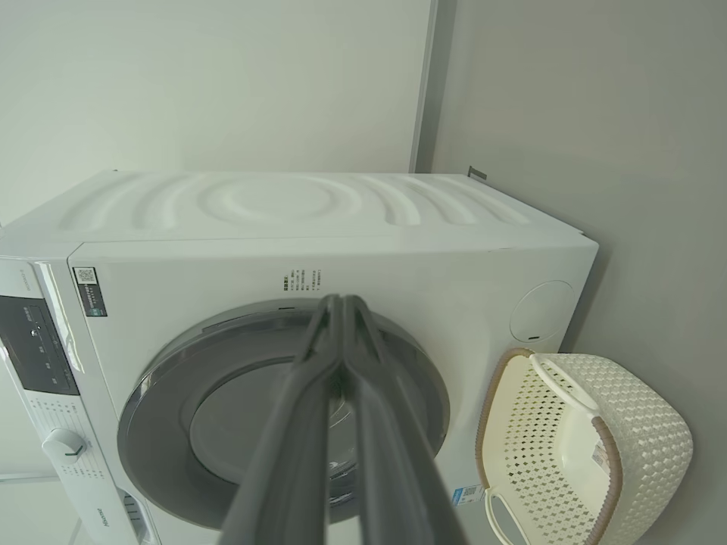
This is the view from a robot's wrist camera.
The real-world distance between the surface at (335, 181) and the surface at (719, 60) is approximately 516 millimeters.
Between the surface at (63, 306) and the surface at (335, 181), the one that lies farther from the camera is the surface at (335, 181).
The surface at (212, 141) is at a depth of 875 millimeters.
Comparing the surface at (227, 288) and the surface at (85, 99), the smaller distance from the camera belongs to the surface at (227, 288).
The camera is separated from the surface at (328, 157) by 959 millimeters.
